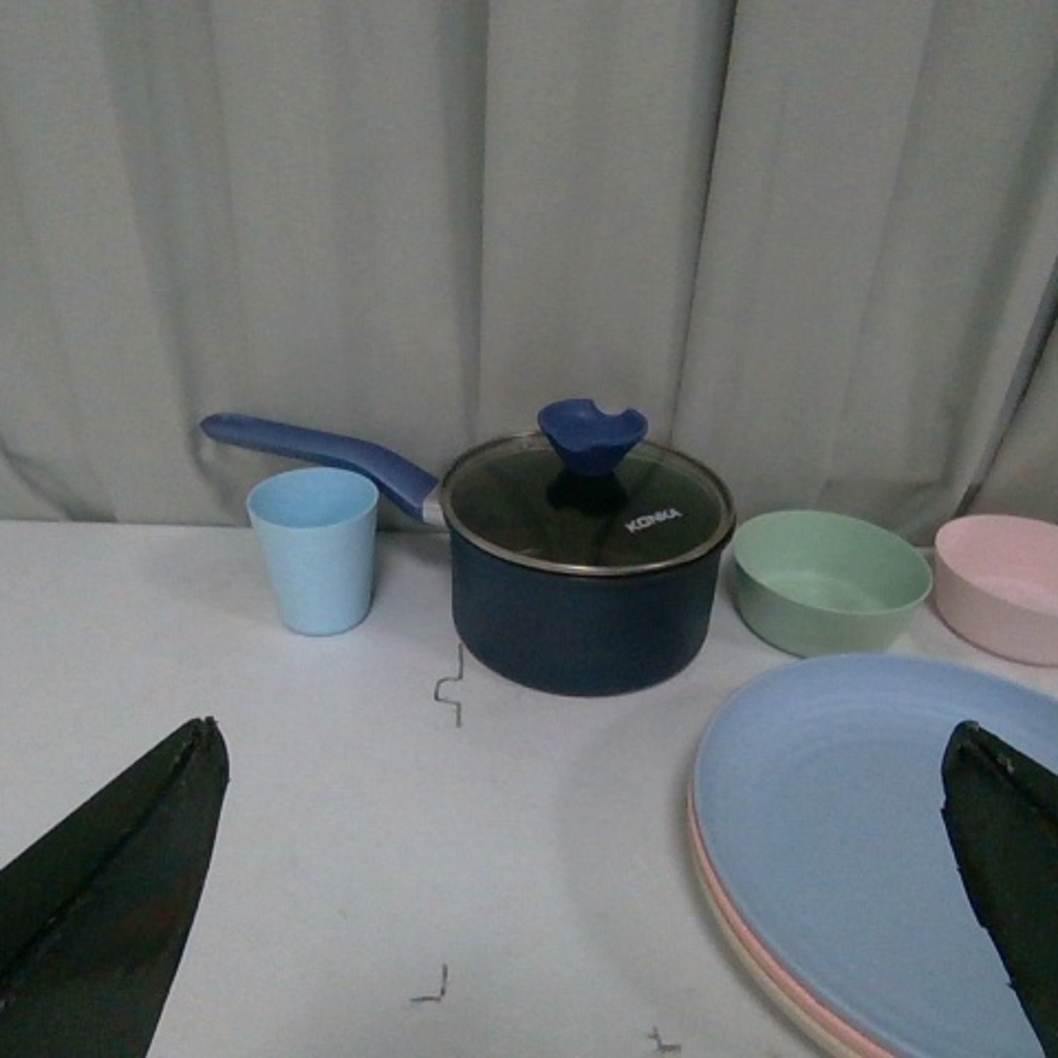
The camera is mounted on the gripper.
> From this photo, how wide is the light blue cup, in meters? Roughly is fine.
0.06 m
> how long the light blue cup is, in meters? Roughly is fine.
0.10 m
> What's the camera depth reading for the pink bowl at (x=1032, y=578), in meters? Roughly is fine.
0.60 m
